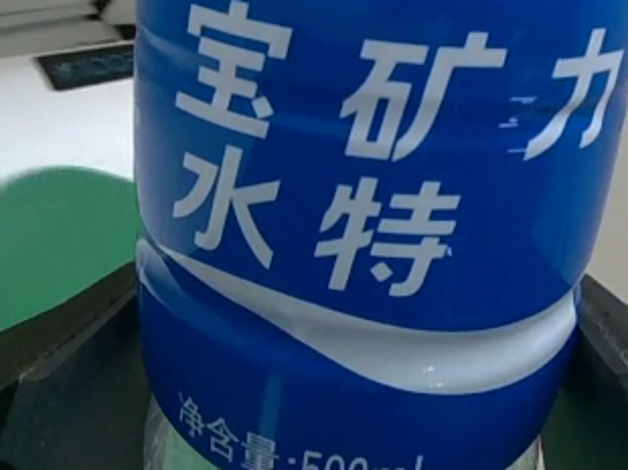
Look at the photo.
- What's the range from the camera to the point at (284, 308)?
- 8.3 centimetres.
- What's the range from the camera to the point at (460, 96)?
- 7.1 centimetres.
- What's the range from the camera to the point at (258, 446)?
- 8.7 centimetres.
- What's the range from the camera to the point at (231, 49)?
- 7.4 centimetres.
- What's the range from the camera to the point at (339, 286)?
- 8.0 centimetres.
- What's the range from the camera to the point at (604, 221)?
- 58.6 centimetres.
